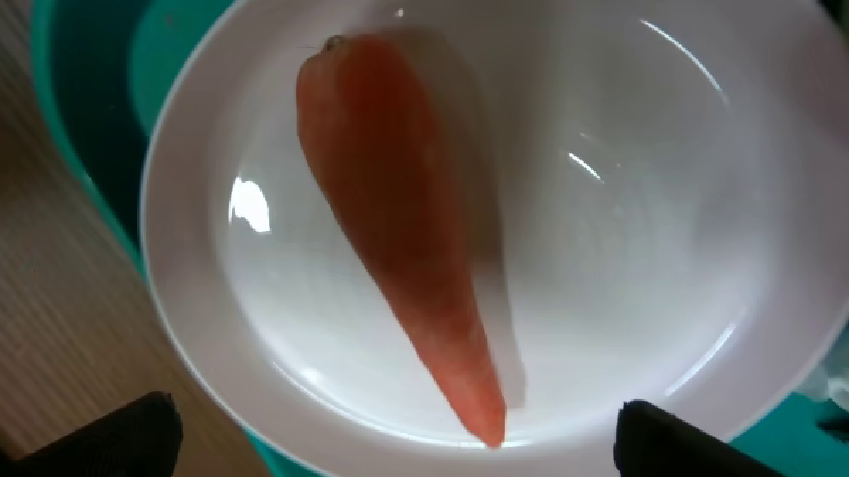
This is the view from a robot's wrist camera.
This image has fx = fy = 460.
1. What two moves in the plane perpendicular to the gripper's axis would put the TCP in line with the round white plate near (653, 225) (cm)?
You'd move 7.3 cm to the right and 2.3 cm up.
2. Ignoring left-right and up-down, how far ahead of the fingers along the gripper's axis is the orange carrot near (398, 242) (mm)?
34 mm from the fingertips.
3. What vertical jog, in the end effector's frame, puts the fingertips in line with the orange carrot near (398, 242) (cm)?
In the end effector's frame, the vertical correction needed to align with the orange carrot near (398, 242) is 2.5 cm up.
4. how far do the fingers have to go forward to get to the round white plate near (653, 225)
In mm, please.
I'd say 50 mm.
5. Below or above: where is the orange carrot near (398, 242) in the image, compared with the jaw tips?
In the image, the orange carrot near (398, 242) is above the jaw tips.
